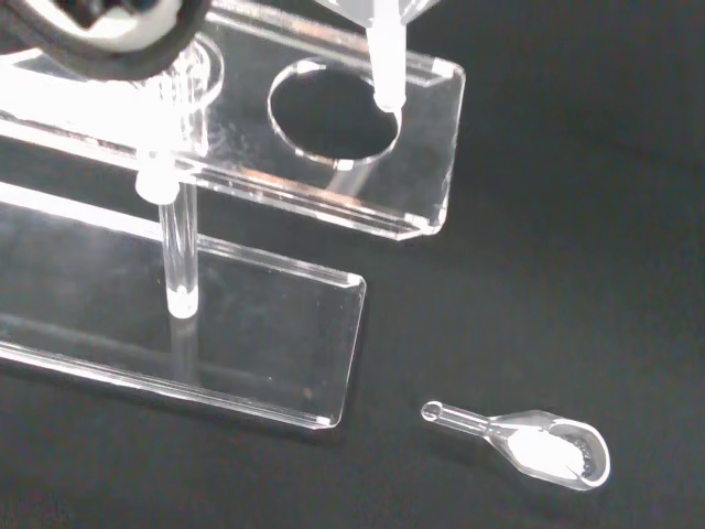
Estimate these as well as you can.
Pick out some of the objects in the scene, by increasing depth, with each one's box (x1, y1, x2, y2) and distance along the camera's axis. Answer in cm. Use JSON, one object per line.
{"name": "clear glass scoop", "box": [421, 401, 610, 492], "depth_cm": 37.7}
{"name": "clear acrylic rack", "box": [0, 1, 464, 429], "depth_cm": 37.9}

